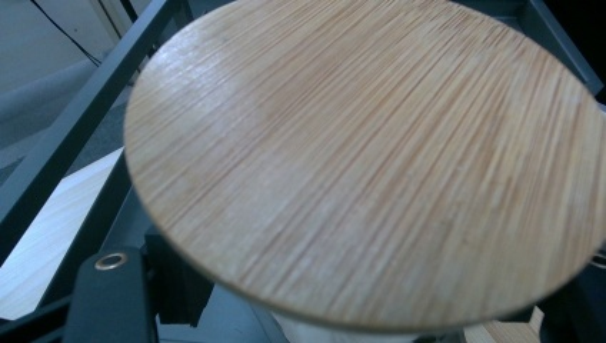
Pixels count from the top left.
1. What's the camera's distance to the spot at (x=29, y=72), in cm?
130.4 centimetres
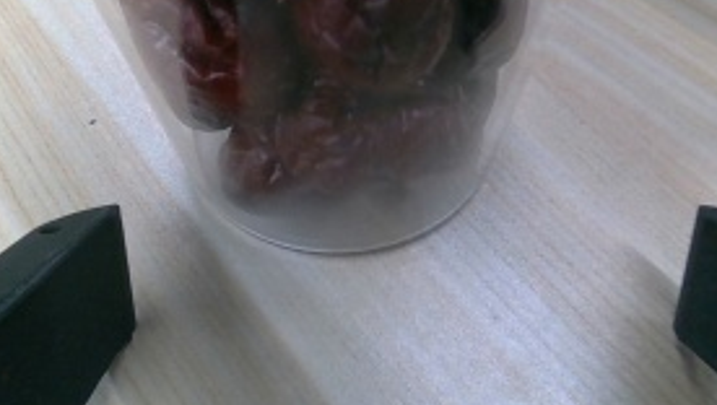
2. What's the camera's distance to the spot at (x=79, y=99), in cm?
17.0 centimetres
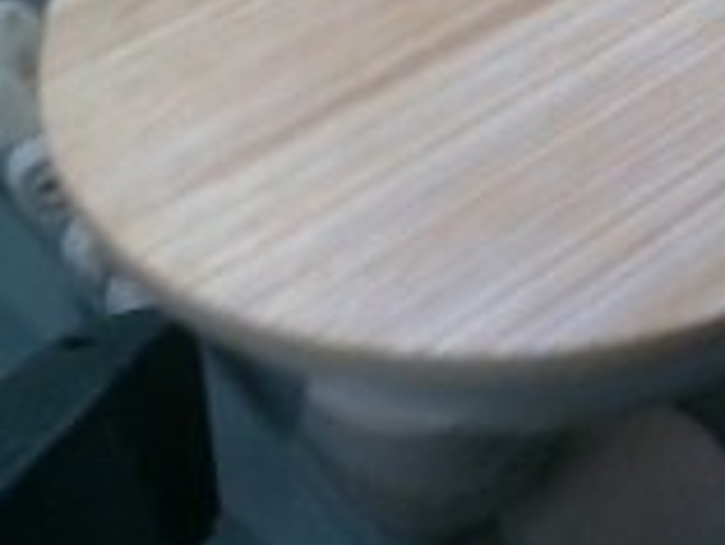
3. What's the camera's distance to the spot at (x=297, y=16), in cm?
7.0 centimetres
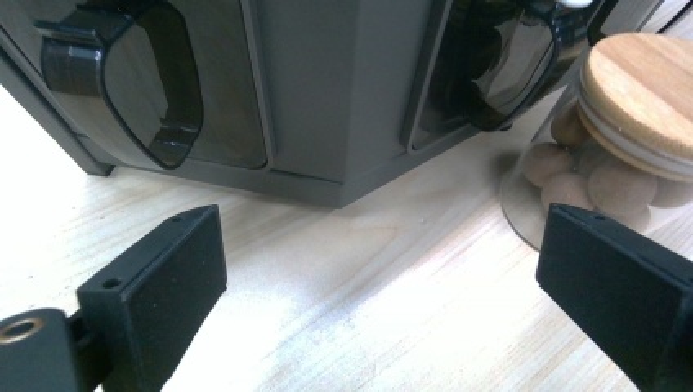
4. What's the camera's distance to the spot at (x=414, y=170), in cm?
20.7 centimetres
